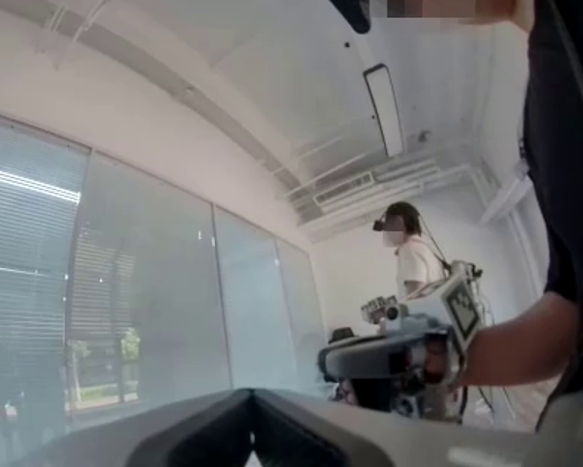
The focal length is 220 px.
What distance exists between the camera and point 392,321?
25.3cm

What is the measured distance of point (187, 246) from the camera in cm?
139.2

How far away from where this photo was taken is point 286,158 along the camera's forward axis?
298.3 cm

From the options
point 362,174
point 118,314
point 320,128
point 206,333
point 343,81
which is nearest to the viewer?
point 118,314

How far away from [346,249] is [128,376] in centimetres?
317.6

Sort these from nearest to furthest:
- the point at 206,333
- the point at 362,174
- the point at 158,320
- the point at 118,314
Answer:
1. the point at 118,314
2. the point at 158,320
3. the point at 206,333
4. the point at 362,174

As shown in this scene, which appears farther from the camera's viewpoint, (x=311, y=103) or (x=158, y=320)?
(x=311, y=103)

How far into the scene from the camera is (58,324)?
542mm

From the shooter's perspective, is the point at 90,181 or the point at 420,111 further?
the point at 420,111

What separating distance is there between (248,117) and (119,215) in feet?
5.916

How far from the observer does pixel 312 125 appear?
103.26 inches

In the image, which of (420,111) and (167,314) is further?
(420,111)

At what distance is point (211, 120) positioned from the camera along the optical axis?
2239 millimetres

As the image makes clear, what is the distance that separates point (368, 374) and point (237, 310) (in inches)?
60.97

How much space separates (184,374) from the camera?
96.1cm

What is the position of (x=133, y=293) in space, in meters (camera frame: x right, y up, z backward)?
(-0.802, -0.287, -0.919)

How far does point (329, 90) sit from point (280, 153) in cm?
96.0

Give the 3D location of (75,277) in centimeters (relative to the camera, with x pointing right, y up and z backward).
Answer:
(-95.3, -15.6, -69.1)

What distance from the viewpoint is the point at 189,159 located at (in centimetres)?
179.5

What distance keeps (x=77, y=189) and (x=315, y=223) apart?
9.860 feet

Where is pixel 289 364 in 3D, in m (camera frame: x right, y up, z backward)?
(0.022, -1.228, -1.887)

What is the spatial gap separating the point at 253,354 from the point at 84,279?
4.247ft

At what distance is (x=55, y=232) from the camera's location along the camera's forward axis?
26.63 inches
